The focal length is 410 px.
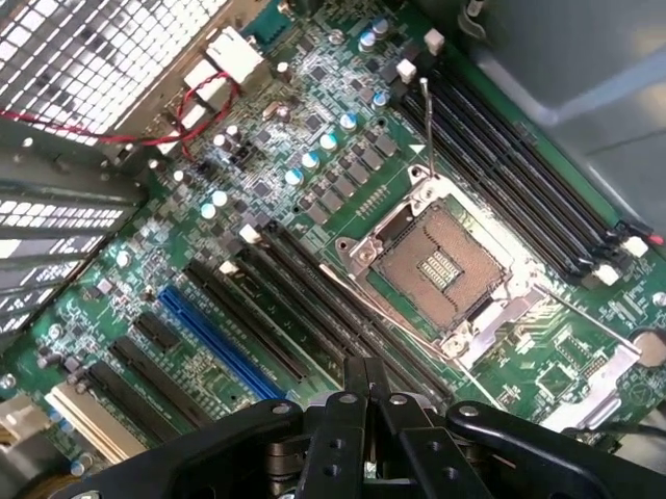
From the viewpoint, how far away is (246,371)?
0.736 feet

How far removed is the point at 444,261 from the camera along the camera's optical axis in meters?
0.23

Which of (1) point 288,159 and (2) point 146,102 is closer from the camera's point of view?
(2) point 146,102

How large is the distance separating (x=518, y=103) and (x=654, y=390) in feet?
0.58

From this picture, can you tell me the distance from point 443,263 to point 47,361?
0.23m

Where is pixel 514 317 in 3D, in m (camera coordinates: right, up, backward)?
(0.096, -0.033, -0.215)

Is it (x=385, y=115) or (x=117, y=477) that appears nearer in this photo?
(x=117, y=477)

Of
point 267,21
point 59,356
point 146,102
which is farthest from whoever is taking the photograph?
point 59,356

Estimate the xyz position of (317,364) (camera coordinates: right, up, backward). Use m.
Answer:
(-0.008, -0.062, -0.232)

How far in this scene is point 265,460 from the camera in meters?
0.10

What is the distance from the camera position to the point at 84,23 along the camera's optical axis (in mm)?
135

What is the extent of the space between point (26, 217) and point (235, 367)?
12.1cm

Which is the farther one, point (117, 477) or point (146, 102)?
point (146, 102)

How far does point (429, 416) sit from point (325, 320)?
0.12 meters

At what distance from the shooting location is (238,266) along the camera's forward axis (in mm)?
226

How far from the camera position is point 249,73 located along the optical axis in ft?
0.64

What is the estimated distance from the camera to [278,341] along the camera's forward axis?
0.23 meters

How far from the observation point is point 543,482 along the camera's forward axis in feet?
0.28

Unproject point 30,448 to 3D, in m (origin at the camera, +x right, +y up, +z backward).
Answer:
(-0.173, -0.112, -0.233)

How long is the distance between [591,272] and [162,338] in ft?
0.77

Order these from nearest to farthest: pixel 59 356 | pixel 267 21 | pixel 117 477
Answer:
1. pixel 117 477
2. pixel 267 21
3. pixel 59 356

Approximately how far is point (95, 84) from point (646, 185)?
248mm

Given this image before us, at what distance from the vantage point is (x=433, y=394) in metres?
0.23
